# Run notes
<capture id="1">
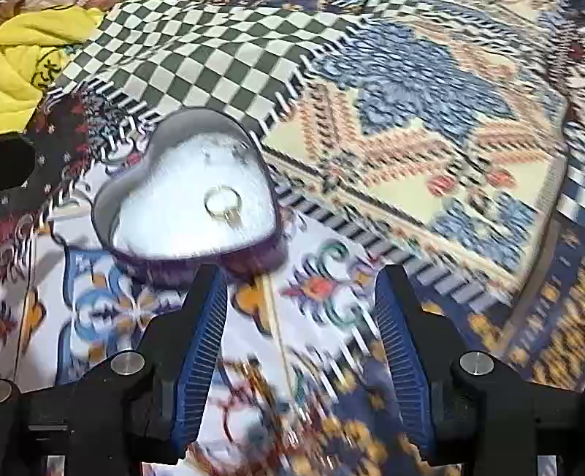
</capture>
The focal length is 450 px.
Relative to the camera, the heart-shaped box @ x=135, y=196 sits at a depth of 9.6 inches.
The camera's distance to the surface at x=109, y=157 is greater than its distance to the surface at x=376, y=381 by 2.5 inches.
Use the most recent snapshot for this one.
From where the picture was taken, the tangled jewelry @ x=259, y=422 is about 7.9 inches away.
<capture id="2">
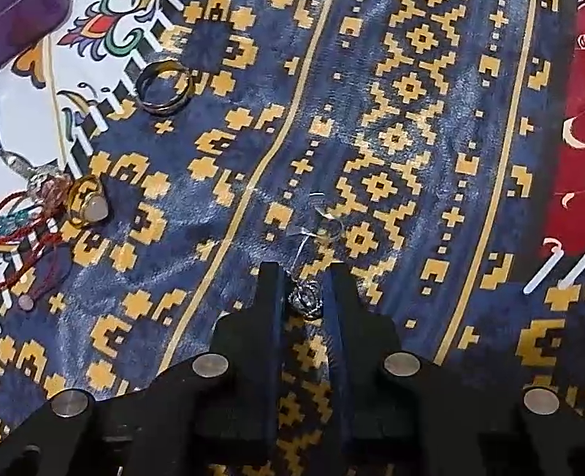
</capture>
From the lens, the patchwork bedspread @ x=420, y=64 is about 5.4 inches away.
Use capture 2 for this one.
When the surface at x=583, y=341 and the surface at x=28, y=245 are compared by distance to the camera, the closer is the surface at x=583, y=341.
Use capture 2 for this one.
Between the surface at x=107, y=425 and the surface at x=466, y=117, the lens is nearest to the surface at x=107, y=425.
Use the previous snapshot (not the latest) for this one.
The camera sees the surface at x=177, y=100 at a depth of 11.4 inches.
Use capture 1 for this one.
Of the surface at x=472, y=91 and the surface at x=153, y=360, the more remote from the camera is the surface at x=472, y=91.
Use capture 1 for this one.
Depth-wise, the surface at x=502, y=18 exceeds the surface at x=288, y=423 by 8.9 inches.
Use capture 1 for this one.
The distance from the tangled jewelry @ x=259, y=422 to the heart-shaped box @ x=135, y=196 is 5.4 inches.
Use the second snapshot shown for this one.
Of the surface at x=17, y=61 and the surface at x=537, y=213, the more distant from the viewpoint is the surface at x=17, y=61.
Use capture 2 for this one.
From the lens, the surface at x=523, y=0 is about 5.0 inches away.
